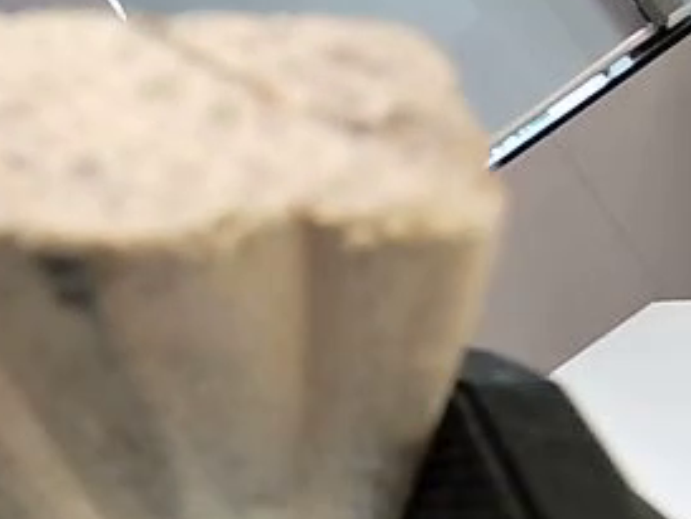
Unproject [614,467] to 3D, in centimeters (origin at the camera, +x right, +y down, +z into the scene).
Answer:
(2.1, 1.7, 6.8)

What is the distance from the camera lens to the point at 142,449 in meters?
0.06

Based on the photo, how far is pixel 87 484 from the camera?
0.06 m

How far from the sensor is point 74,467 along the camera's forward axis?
0.06 metres

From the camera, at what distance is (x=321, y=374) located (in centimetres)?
6.0

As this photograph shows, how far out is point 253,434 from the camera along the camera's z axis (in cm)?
6.2

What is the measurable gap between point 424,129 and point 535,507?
3.0cm

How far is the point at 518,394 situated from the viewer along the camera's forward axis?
7.2 centimetres

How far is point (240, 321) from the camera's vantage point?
0.06 m

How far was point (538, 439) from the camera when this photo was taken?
0.07 metres

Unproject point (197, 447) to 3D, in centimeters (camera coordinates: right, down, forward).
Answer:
(-1.2, 1.5, 6.1)

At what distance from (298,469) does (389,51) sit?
36 millimetres

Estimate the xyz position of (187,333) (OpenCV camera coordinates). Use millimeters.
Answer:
(-12, 5, 56)

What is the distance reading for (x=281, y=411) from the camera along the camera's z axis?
6.1 cm

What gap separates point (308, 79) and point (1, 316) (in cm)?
3.0
